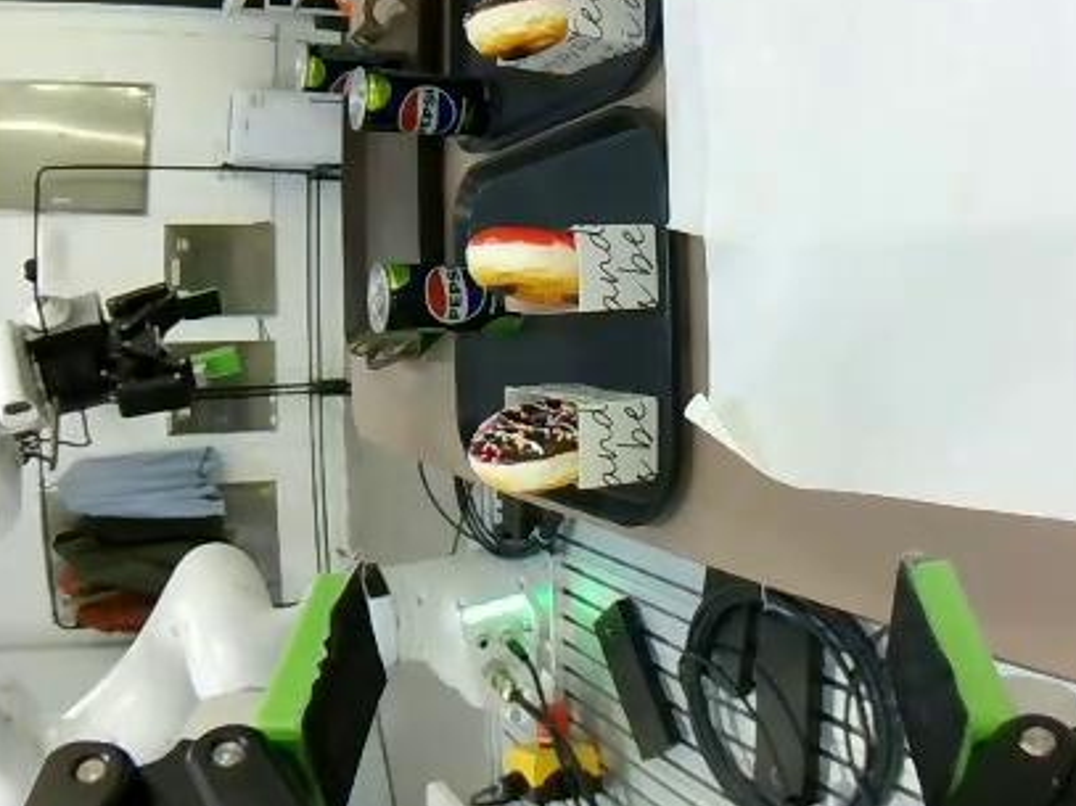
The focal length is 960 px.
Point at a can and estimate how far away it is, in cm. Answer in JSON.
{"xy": [382, 99], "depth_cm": 72.5}
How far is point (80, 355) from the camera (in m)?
0.673
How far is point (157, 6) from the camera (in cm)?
360.8
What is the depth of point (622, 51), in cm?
58.7
